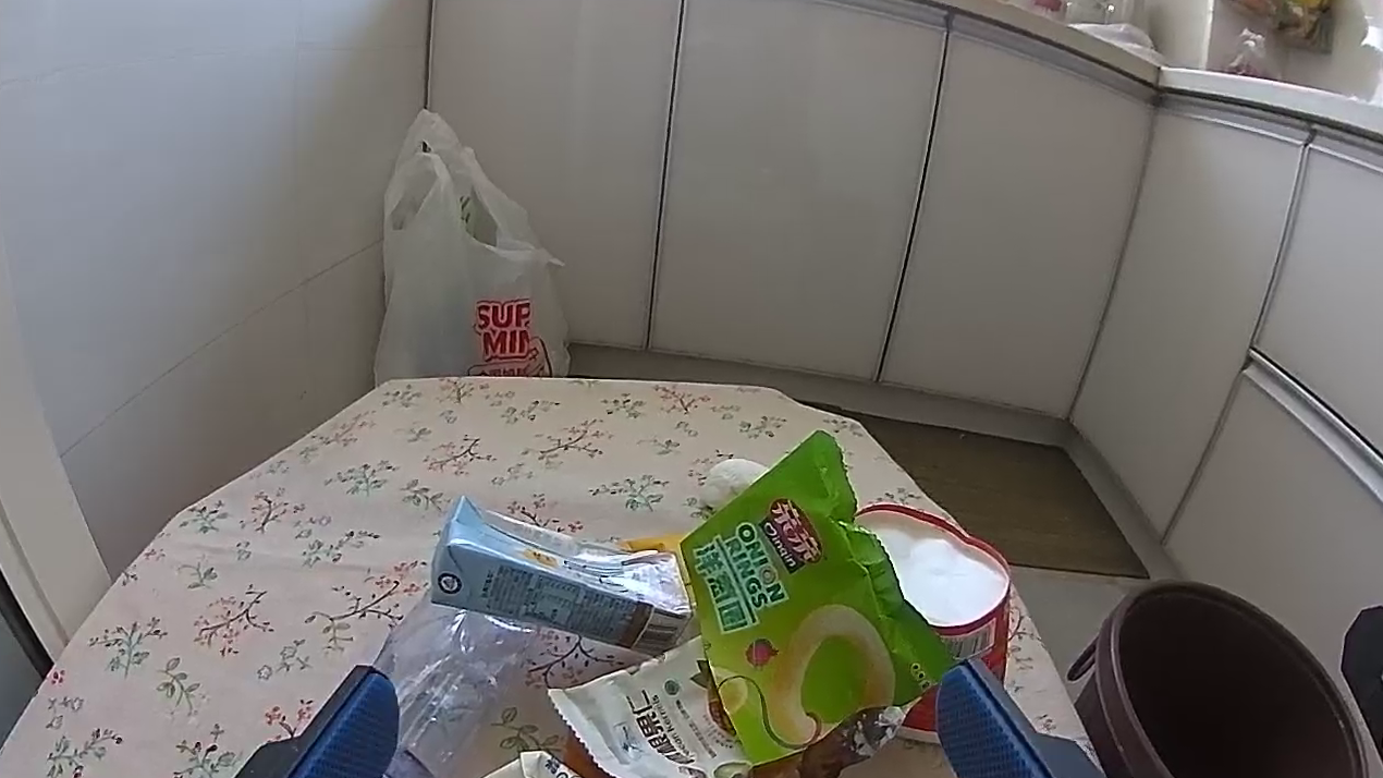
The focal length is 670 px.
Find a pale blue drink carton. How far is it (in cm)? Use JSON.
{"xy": [551, 590], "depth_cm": 29.3}
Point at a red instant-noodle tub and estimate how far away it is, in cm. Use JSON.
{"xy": [965, 606], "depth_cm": 27.7}
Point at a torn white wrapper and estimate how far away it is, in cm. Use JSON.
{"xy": [649, 726], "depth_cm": 27.6}
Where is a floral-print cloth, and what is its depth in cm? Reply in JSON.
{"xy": [268, 551], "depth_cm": 38.1}
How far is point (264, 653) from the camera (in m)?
0.315
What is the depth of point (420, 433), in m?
0.521
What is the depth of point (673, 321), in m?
1.096
